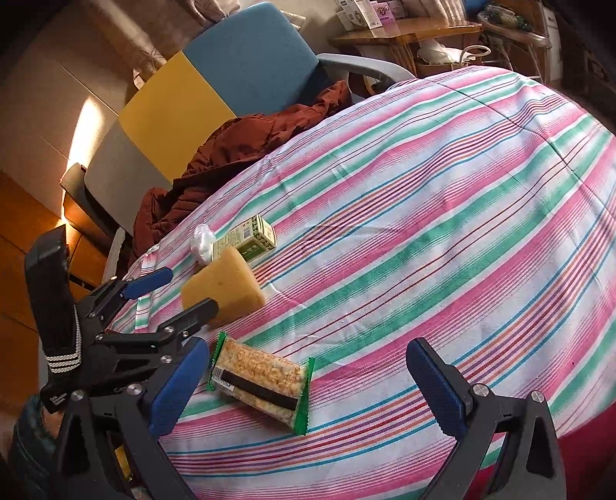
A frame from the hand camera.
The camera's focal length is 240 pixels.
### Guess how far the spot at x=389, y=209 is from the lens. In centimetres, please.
21.6 centimeters.

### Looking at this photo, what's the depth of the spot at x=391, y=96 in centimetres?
29.7 centimeters.

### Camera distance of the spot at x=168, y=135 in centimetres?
68.3 centimeters.

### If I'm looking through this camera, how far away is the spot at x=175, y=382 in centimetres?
7.5 centimeters.

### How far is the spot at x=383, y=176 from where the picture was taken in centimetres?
23.3 centimeters.

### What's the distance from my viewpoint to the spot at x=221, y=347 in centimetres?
21.5 centimeters.

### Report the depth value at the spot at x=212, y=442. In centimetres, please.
18.3 centimeters.

